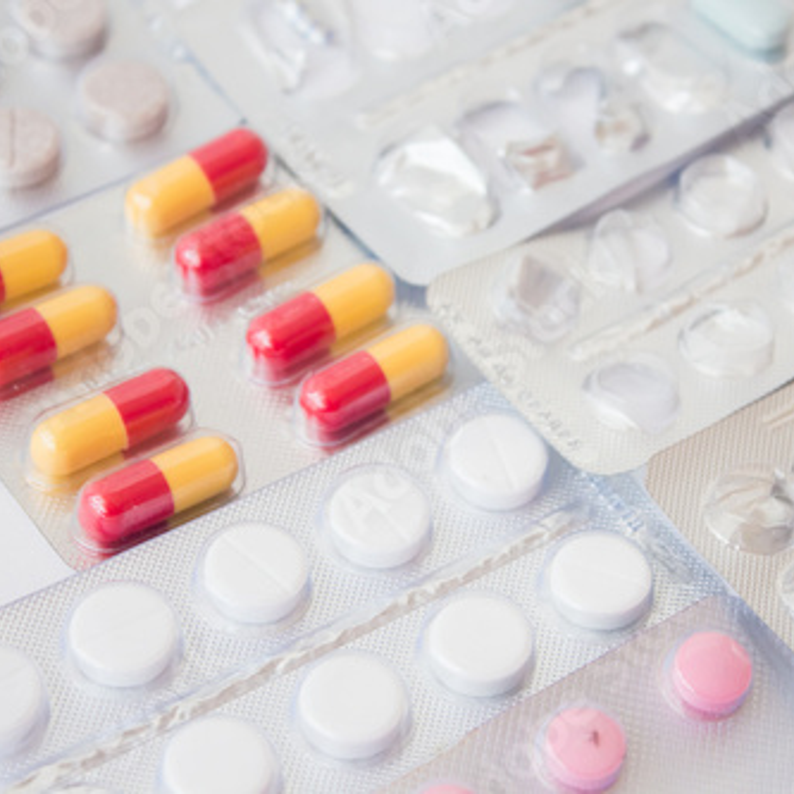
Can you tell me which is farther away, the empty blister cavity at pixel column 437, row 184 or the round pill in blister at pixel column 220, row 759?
It would be the empty blister cavity.
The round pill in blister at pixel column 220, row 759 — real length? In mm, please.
My estimate is 11 millimeters.
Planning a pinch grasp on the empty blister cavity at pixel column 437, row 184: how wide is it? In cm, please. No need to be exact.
Close to 1 centimeter.
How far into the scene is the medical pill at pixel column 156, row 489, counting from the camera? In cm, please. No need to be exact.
I'd say 24 centimeters.
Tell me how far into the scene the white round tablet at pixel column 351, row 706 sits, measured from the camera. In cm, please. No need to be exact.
It's about 23 centimeters away.
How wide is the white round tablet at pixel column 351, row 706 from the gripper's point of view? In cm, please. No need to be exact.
1 centimeter or so.
